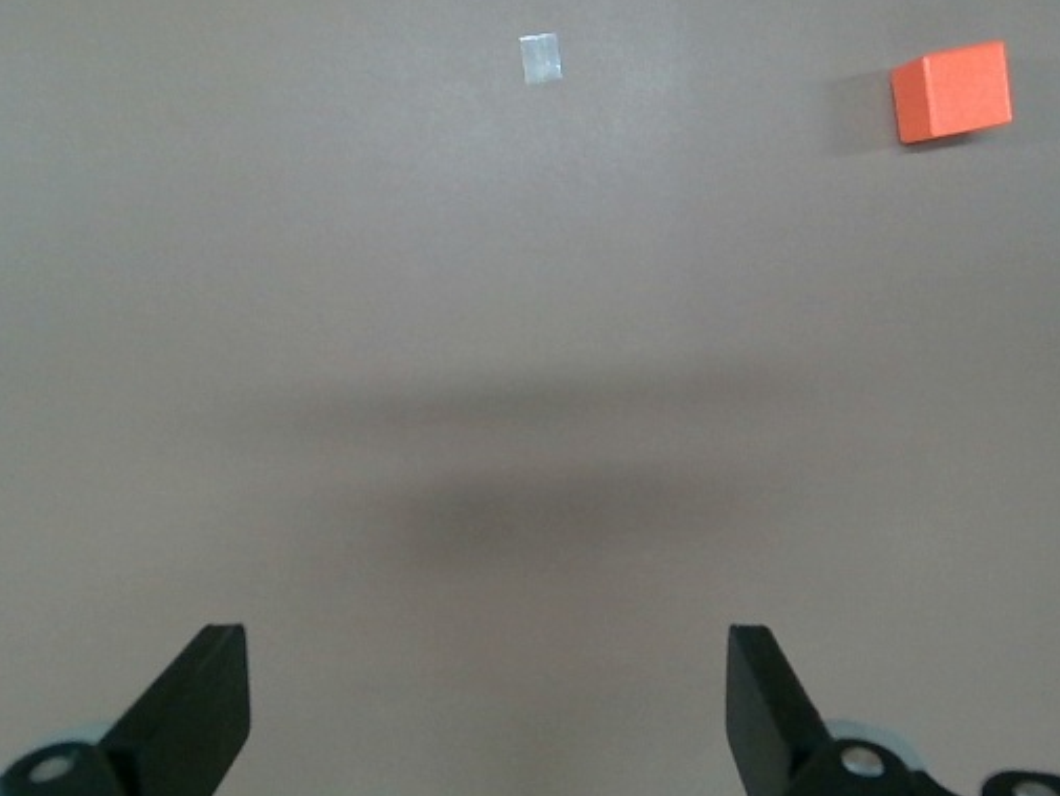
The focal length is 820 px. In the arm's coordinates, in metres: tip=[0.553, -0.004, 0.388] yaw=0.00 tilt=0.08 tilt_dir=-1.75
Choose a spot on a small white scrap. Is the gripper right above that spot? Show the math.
Small white scrap: pixel (542, 64)
Spot straight below the gripper: (535, 328)
Gap right in the image ≈ 0.008 m
Gap up in the image ≈ 0.173 m
Image right, in the arm's axes = (cos(yaw), sin(yaw)) = (cos(0.00), sin(0.00)) = (1.000, 0.000)
Image up, in the arm's axes = (-sin(yaw), cos(yaw)) = (0.000, 1.000)
Move = gap right · image right + gap up · image up = 0.008 · (1.000, 0.000) + 0.173 · (0.000, 1.000) = (0.008, 0.173) m
Goal = tip + move = (0.553, -0.004) + (0.008, 0.173) = (0.561, 0.169) m
Distance to move = √(0.008² + 0.173²) = 0.173 m
Lined up (within 0.02 m)? 0.173 ≥ 0.02, so no
